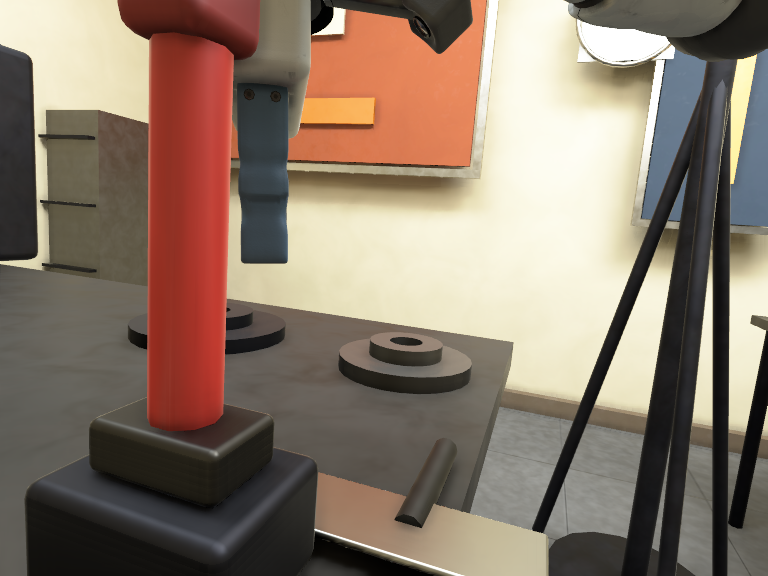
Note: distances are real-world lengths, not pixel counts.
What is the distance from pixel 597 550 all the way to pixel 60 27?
3.21 m

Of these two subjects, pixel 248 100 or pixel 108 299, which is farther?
pixel 108 299

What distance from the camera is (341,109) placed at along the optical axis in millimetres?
2472

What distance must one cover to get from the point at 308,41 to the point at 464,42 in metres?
2.35

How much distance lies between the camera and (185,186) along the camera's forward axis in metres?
0.16

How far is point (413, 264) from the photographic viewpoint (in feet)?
8.65

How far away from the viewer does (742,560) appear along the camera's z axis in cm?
141.4

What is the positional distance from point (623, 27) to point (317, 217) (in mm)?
2621

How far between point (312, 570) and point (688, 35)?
338 millimetres

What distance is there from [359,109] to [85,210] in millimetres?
1465

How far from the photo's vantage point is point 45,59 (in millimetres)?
2287

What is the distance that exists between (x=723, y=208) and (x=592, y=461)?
1269 mm

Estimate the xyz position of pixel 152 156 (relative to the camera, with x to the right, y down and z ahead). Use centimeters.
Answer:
(-8.0, -4.5, 16.0)

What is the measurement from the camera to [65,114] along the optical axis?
227.6cm

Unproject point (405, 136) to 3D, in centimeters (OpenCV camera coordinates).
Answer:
(11.1, -78.2, 240.0)

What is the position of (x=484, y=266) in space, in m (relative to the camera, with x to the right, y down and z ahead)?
(0.542, -0.116, 2.507)

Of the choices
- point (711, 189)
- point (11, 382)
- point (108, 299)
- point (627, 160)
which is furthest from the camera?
point (627, 160)

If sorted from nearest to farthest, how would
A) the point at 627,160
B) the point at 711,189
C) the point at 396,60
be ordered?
1. the point at 711,189
2. the point at 627,160
3. the point at 396,60

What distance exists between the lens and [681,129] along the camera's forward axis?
2000 millimetres

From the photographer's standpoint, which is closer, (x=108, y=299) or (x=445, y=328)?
(x=108, y=299)

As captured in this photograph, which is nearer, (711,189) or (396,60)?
(711,189)

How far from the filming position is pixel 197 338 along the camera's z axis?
16.9 centimetres

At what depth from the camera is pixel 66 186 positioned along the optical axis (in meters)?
2.33
